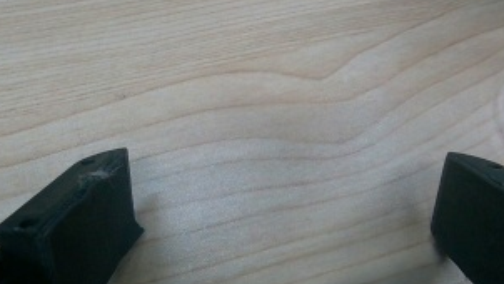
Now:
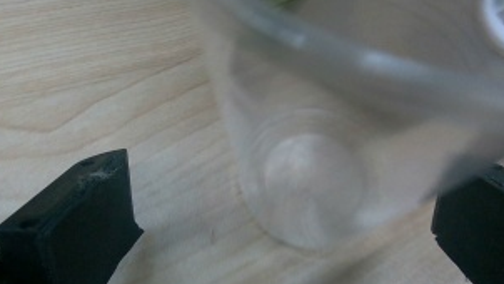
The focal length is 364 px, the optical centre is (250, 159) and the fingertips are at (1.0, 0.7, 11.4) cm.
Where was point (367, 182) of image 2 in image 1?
out of view
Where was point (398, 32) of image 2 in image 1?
out of view
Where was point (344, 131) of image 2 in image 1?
out of view
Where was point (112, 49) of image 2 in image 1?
[363, 2]
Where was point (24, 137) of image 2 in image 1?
[298, 83]
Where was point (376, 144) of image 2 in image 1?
out of view
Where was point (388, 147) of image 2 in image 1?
out of view
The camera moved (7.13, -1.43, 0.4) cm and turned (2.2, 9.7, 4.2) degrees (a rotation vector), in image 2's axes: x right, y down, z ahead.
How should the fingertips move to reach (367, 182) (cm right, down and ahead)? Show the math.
In image 1: out of view, so can't triangulate
Depth by eye ≈ 11.1 cm
Right of the camera = (x - centre x) · depth / focal length = (367 - 250) · 11.1 / 364 = 3.6 cm
Down from the camera = (y - centre y) · depth / focal length = (182 - 159) · 11.1 / 364 = 0.7 cm
Offset = (right, down, depth) - fingertips = (3.6, 0.7, 11.1) - (1.0, 0.7, 11.4) = (2.6, 0.0, -0.3) cm
Between the fingers? maybe
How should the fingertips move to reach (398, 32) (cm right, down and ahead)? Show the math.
In image 1: out of view, so can't triangulate
Depth by eye ≈ 15.3 cm
Right of the camera = (x - centre x) · depth / focal length = (398 - 250) · 15.3 / 364 = 6.2 cm
Down from the camera = (y - centre y) · depth / focal length = (32 - 159) · 15.3 / 364 = -5.3 cm
Offset = (right, down, depth) - fingertips = (6.2, -5.3, 15.3) - (1.0, 0.7, 11.4) = (5.2, -6.0, 3.9) cm
Between the fingers? no
